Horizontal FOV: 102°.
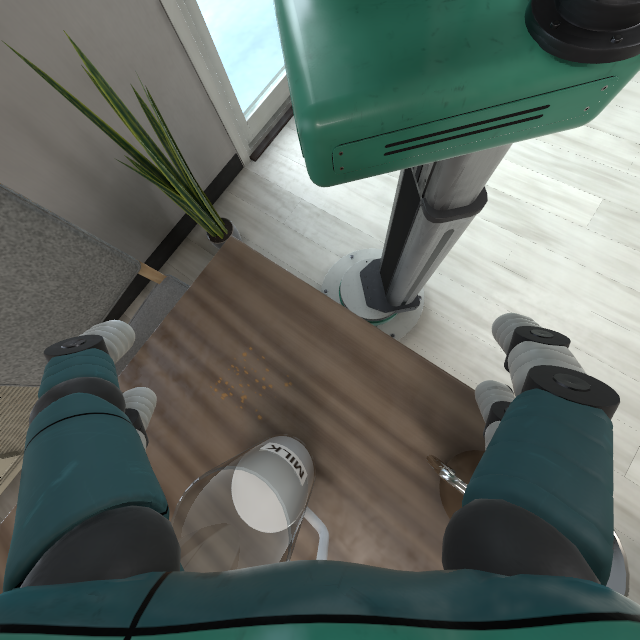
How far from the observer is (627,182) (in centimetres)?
121.8

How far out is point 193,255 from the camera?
1.435 m

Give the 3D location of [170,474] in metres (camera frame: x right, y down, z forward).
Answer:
(-0.262, 0.271, 0.451)

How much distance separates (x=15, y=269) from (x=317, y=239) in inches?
42.45

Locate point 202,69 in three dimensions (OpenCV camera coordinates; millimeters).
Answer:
(-489, -1043, 1071)

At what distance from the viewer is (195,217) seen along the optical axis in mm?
1142

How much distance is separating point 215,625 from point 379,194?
5.098 feet

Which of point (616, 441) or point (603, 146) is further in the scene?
point (603, 146)

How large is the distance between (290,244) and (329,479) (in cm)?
117.5

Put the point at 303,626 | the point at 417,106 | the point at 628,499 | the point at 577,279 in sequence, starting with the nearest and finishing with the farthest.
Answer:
the point at 303,626
the point at 417,106
the point at 628,499
the point at 577,279

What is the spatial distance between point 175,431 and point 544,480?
1.801 ft

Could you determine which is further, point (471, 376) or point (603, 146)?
point (603, 146)

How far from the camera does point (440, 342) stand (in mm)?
1161

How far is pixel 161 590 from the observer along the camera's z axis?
0.030 m

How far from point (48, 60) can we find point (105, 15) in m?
0.226

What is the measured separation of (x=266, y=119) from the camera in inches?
59.60

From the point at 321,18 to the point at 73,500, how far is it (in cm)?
33.3

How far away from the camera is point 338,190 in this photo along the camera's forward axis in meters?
1.411

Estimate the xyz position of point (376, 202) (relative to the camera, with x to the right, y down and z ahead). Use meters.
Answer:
(0.300, -0.623, 1.364)

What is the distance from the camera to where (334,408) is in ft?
1.447

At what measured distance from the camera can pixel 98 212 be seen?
105.7 centimetres

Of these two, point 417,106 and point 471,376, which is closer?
point 417,106

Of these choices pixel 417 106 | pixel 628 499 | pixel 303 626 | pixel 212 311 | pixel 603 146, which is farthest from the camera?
pixel 603 146
